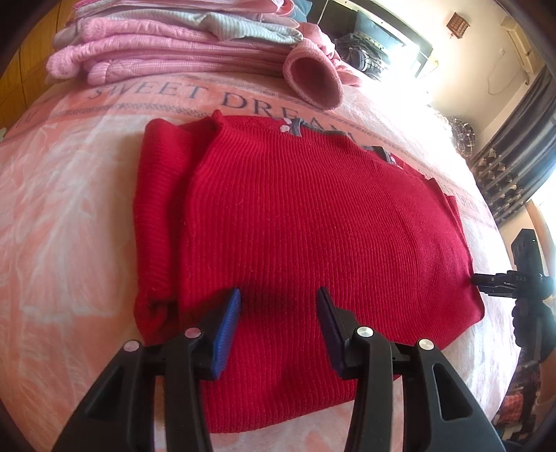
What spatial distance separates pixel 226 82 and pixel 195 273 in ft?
0.961

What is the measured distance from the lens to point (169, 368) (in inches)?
2.15

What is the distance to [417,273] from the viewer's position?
17.2cm

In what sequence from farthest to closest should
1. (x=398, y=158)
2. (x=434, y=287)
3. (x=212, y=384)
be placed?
1. (x=398, y=158)
2. (x=434, y=287)
3. (x=212, y=384)

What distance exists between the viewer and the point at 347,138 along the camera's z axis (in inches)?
9.90

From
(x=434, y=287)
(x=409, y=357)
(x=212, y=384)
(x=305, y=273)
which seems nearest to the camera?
(x=409, y=357)

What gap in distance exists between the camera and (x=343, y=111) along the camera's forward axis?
342 mm

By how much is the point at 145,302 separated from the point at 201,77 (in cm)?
32.1

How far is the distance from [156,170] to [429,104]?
2316mm

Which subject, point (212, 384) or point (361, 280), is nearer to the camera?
point (212, 384)

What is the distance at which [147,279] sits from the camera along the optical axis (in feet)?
0.322

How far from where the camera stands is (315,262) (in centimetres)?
14.4

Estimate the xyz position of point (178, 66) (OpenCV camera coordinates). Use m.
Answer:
(-0.154, -0.263, 0.223)

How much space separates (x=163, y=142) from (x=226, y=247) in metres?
0.096

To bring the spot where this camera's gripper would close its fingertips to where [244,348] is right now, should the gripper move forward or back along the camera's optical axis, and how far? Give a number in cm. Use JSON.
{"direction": "back", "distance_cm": 2.5}

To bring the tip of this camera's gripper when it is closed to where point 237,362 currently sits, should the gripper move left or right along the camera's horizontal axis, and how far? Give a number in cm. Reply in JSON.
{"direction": "left", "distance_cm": 2.2}

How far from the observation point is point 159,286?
0.328ft

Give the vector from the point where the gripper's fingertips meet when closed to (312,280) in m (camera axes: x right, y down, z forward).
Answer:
(0.023, -0.006, 0.006)

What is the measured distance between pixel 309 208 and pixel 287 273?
59mm

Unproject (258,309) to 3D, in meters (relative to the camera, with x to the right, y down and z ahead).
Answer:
(-0.011, 0.042, 0.119)

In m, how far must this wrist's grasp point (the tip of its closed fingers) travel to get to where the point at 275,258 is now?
0.021

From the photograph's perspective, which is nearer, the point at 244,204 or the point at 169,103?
the point at 244,204

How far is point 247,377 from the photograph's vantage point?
3.81 inches

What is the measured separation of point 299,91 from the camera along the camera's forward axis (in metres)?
0.283

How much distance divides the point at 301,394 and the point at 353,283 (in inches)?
3.37

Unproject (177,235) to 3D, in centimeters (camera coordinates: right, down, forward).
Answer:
(-5.9, -0.1, 11.7)
